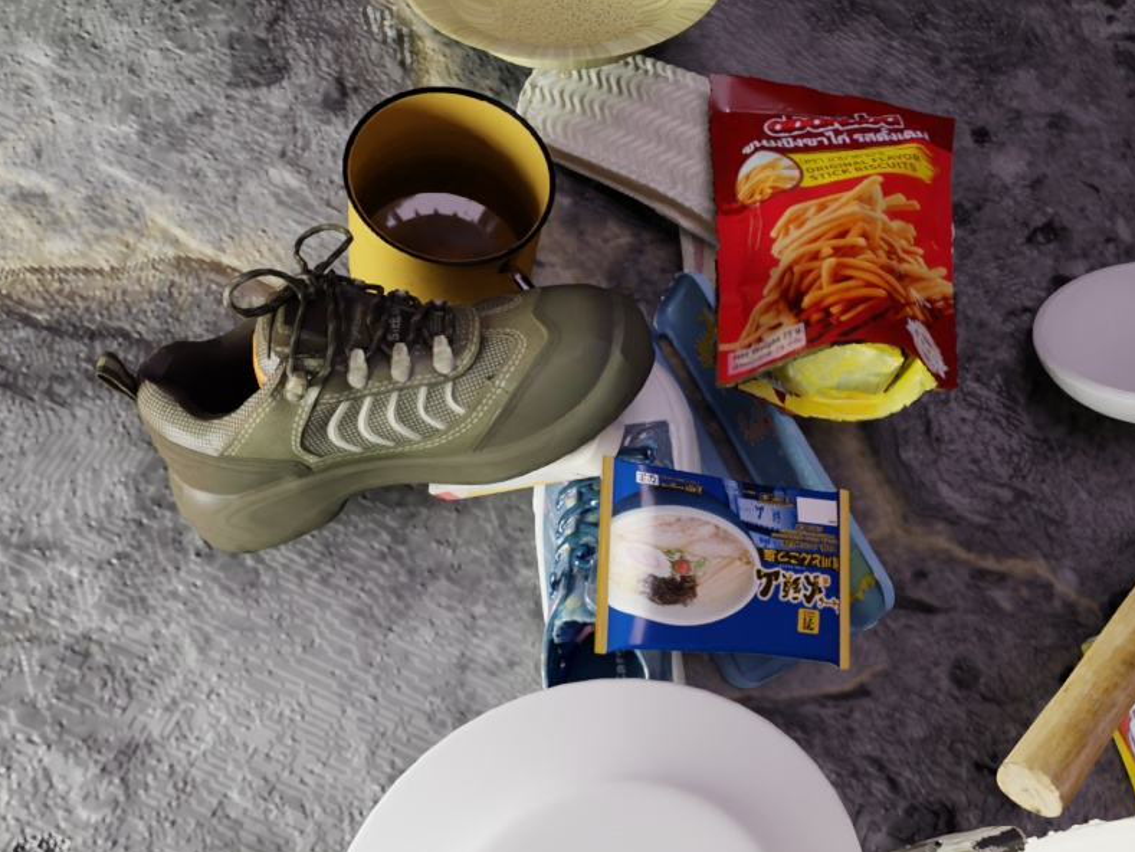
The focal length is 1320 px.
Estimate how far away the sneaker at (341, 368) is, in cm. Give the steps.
Opposite edges: (150, 442), (634, 304)
Actual size across the line of sight ≈ 22.2 cm
Size in the image = √((634 − 150)² + (442 − 304)²) = 503 px
Depth = focal length × actual size ÷ size in the image = 1320 × 22.2 ÷ 503 = 58.3 cm
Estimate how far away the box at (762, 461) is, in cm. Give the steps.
Opposite edges: (673, 283), (870, 629)
Actual size across the line of sight ≈ 20.6 cm
Size in the image = √((870 − 673)² + (629 − 283)²) = 398 px
Depth = focal length × actual size ÷ size in the image = 1320 × 20.6 ÷ 398 = 68.3 cm
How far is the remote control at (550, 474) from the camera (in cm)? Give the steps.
Opposite edges: (433, 496), (624, 431)
Actual size across the line of sight ≈ 9.8 cm
Size in the image = √((624 − 433)² + (496 − 431)²) = 202 px
Depth = focal length × actual size ÷ size in the image = 1320 × 9.8 ÷ 202 = 64.0 cm
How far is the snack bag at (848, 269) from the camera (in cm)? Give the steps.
Opposite edges: (832, 93), (832, 421)
Actual size across the line of sight ≈ 17.3 cm
Size in the image = 421 − 93 = 328 px
Depth = focal length × actual size ÷ size in the image = 1320 × 17.3 ÷ 328 = 69.6 cm
